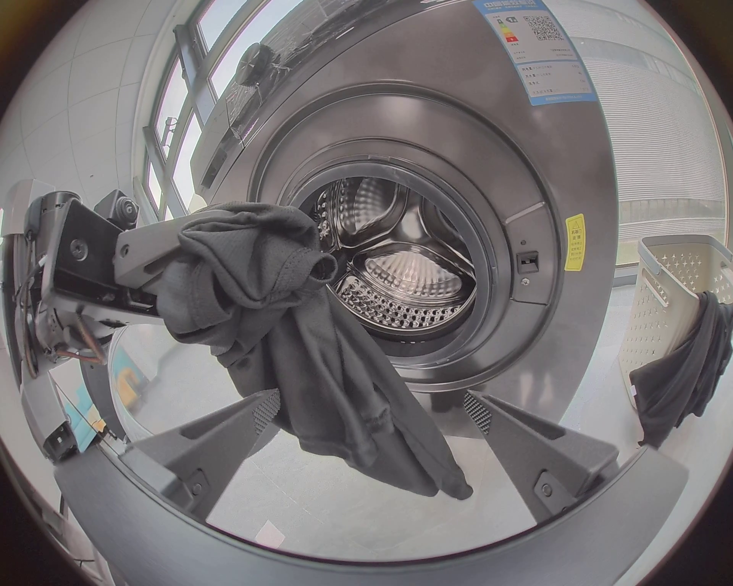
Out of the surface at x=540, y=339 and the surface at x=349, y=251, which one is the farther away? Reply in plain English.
Of the surface at x=540, y=339 and the surface at x=349, y=251, the one with the larger depth is the surface at x=349, y=251.
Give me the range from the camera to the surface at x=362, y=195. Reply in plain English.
Along the camera's viewing axis, the surface at x=362, y=195 is 50.8 centimeters out.
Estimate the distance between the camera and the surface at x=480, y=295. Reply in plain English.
Looking through the camera, the surface at x=480, y=295 is about 20.5 centimeters away.
